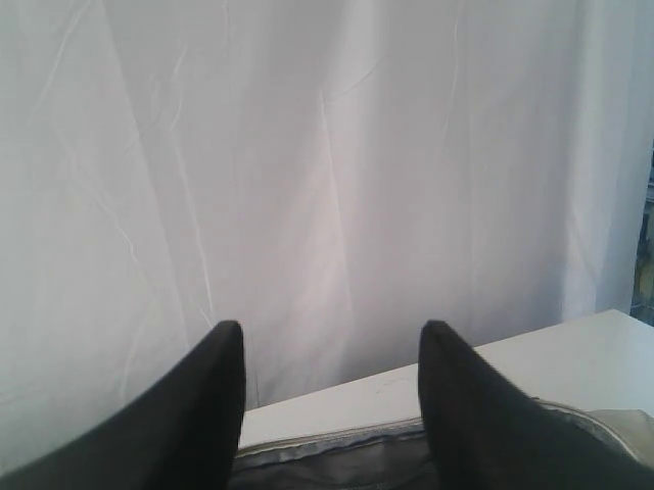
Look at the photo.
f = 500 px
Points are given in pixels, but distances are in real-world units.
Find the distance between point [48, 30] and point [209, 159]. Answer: 0.236 meters
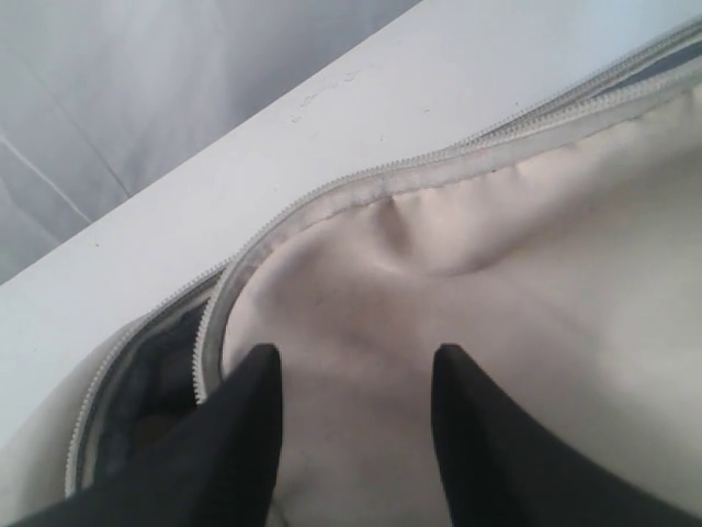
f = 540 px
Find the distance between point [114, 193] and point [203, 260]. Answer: 0.196 meters
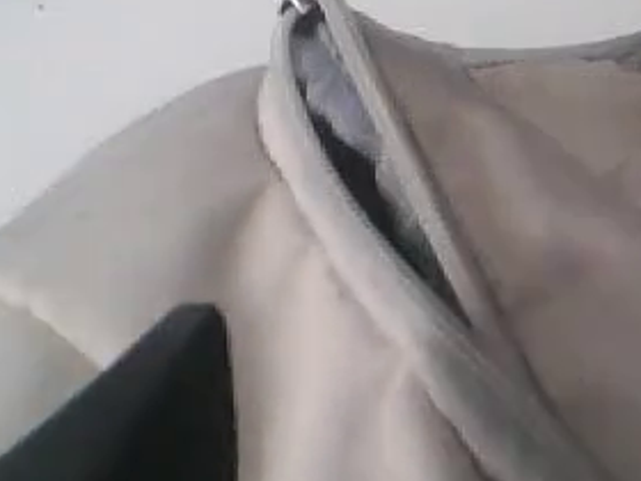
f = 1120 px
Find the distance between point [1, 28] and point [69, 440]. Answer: 0.464 meters
